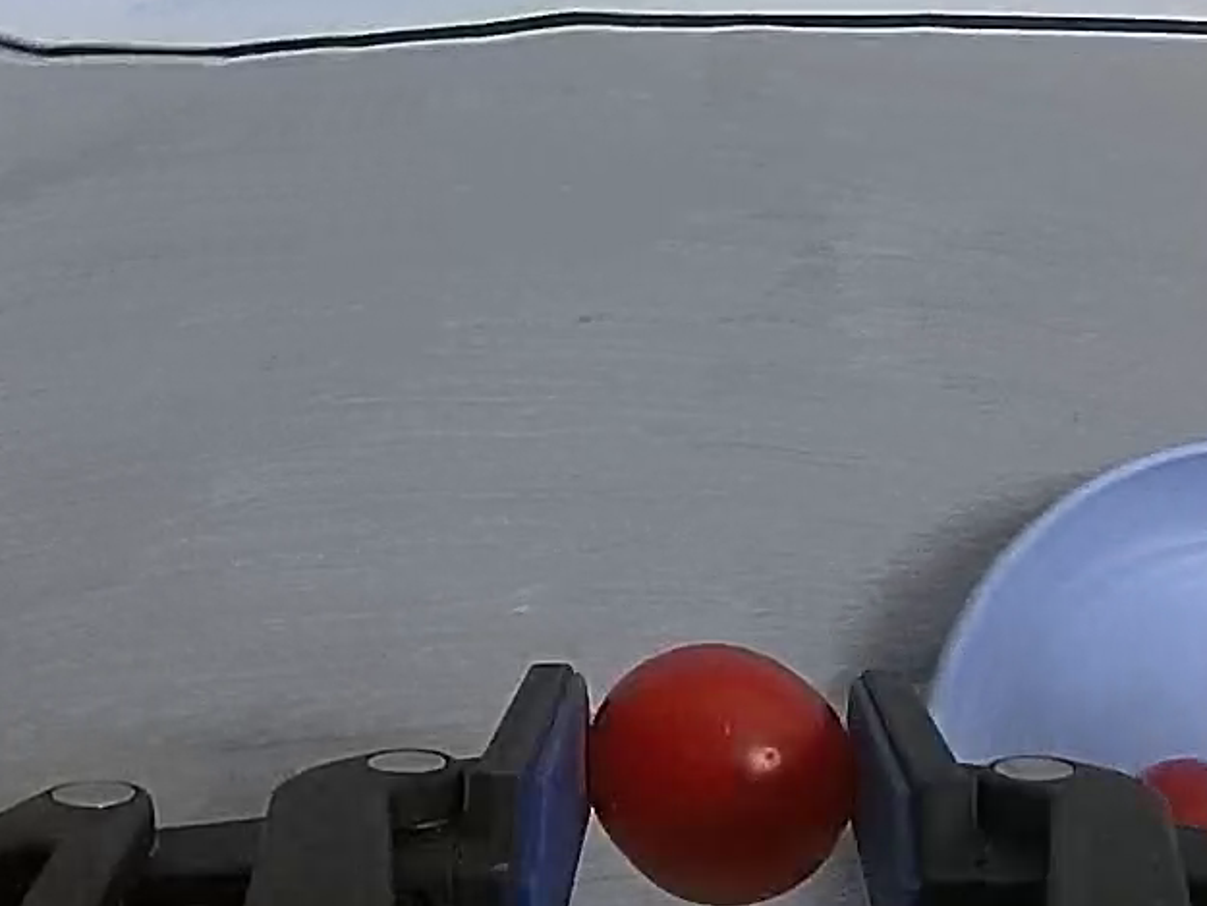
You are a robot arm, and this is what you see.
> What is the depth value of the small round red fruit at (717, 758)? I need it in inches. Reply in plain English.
Relative to the camera, the small round red fruit at (717, 758) sits at a depth of 5.5 in.
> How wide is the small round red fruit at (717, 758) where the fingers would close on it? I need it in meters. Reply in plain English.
The width of the small round red fruit at (717, 758) is 0.028 m.
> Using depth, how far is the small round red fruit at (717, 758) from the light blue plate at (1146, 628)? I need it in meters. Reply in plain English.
The distance from the small round red fruit at (717, 758) to the light blue plate at (1146, 628) is 0.189 m.
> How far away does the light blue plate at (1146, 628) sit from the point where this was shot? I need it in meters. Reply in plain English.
The light blue plate at (1146, 628) lies at roughly 0.303 m from the camera.
